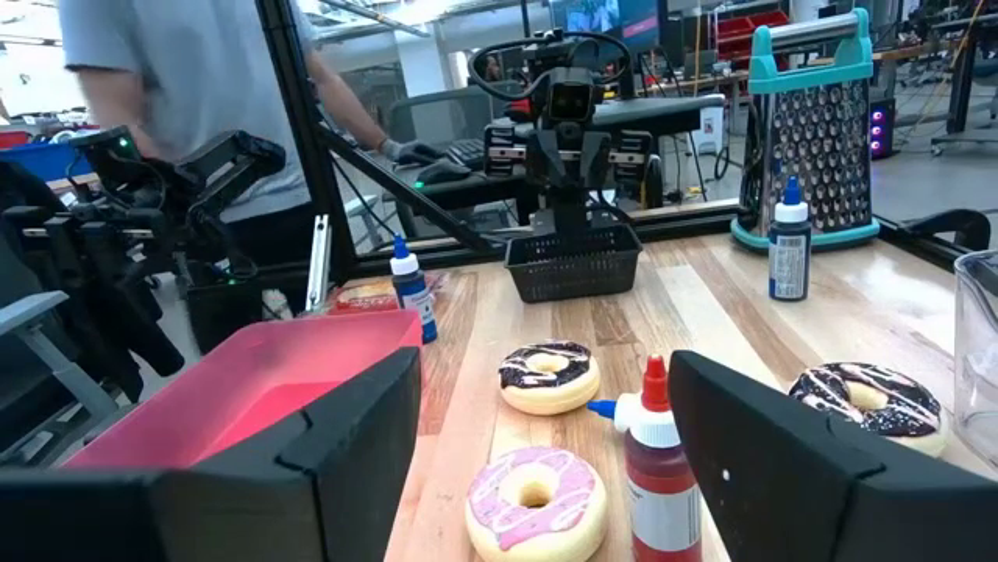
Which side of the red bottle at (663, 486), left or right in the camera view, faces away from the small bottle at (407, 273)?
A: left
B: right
B
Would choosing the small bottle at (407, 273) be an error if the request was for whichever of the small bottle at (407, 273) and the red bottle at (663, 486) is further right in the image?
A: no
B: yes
B
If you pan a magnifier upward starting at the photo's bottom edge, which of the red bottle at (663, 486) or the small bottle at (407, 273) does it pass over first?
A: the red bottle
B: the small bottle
A
